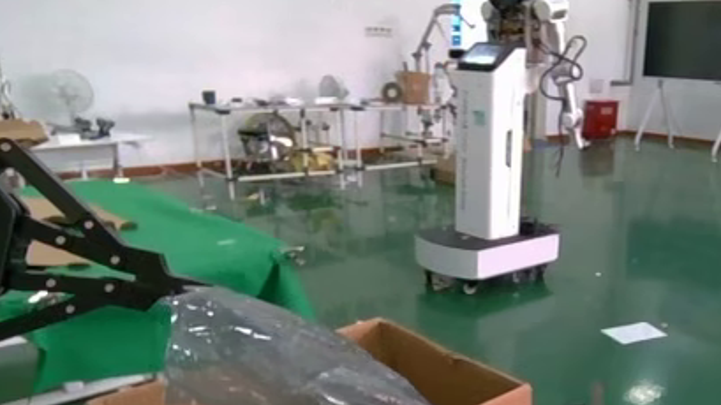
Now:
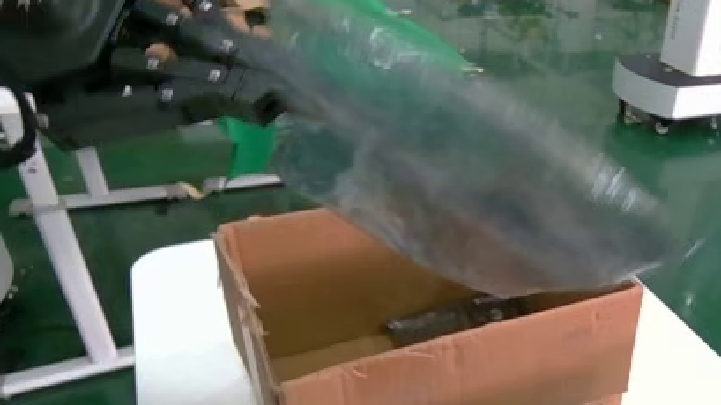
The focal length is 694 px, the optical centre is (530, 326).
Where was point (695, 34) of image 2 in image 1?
[484, 203]
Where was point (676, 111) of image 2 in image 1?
[480, 272]
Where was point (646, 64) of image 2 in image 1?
[443, 235]
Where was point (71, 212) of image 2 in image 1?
out of view
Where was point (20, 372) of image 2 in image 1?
out of view
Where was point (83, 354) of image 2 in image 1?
out of view
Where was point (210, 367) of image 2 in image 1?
out of view
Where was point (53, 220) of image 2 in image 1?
out of view
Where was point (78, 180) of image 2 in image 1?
out of view
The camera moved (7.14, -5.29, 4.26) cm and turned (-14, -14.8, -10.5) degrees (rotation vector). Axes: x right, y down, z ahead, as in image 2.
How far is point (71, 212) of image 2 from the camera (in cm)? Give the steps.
Match in image 1: out of view, so can't triangulate
Depth by eye ≈ 231.4 cm
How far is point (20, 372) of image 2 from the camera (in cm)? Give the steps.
Match in image 1: out of view, so can't triangulate
Depth by eye ≈ 165.1 cm
